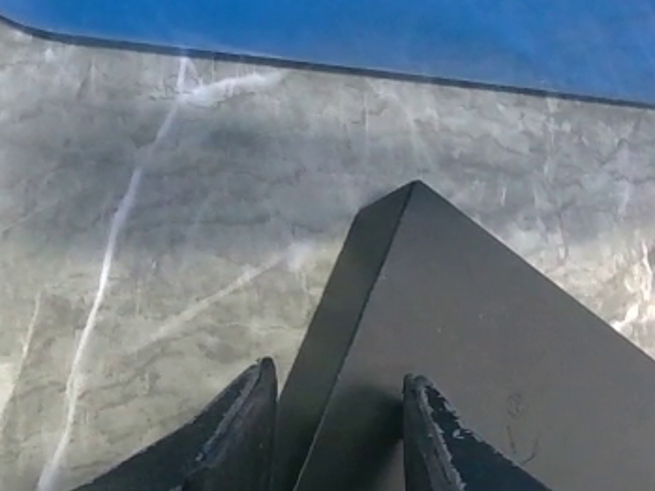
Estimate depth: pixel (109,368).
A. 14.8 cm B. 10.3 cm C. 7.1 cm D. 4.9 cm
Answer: A
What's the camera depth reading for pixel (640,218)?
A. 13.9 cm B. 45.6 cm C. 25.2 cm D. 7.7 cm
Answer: C
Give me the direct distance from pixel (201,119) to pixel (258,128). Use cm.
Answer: 1.4 cm
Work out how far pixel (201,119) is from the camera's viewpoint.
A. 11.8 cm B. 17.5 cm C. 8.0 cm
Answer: B
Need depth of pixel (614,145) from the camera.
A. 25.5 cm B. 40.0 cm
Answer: A
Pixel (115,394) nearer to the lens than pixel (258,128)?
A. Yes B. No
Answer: A
